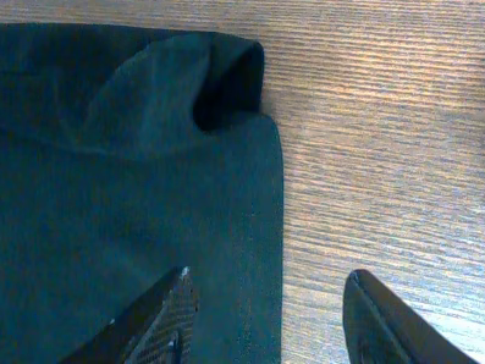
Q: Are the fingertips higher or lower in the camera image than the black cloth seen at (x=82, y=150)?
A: Lower
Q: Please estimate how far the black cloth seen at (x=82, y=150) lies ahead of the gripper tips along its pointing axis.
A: 4.6 inches
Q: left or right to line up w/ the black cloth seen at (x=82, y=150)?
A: Left
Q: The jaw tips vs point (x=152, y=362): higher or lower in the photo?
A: Higher
